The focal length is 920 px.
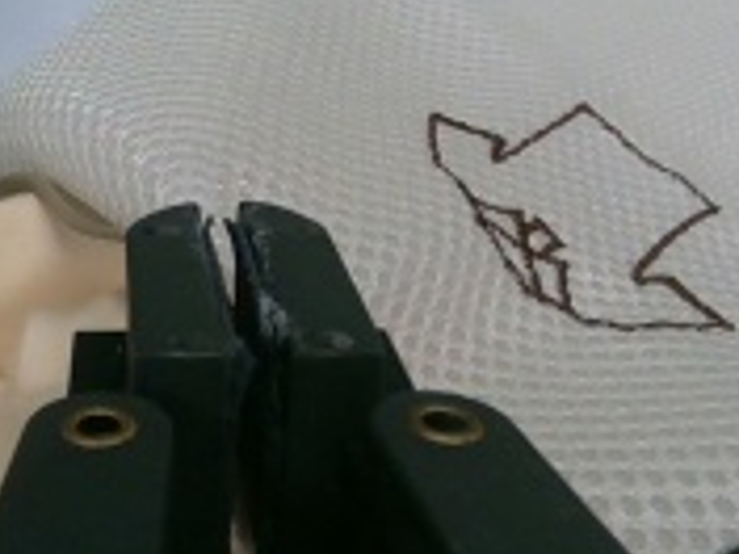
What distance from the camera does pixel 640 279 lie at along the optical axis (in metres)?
0.249

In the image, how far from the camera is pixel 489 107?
275mm

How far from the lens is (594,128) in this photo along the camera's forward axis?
0.908 ft

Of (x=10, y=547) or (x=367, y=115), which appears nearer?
(x=10, y=547)

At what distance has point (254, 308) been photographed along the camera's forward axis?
0.092 m

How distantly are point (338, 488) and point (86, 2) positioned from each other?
0.833ft

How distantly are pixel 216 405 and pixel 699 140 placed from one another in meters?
0.230

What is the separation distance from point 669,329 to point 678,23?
116mm

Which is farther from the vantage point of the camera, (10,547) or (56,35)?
(56,35)

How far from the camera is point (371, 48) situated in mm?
274

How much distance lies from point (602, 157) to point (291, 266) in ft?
0.627

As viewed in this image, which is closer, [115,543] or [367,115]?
[115,543]

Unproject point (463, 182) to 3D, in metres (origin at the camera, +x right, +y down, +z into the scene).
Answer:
(0.024, -0.026, 0.256)

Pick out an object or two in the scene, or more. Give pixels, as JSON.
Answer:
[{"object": "mesh bag", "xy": [539, 23]}]

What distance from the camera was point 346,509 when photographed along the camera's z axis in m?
0.083

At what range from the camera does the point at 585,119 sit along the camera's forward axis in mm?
278

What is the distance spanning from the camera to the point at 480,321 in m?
0.228

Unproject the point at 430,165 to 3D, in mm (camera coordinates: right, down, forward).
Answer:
(15, -30, 256)
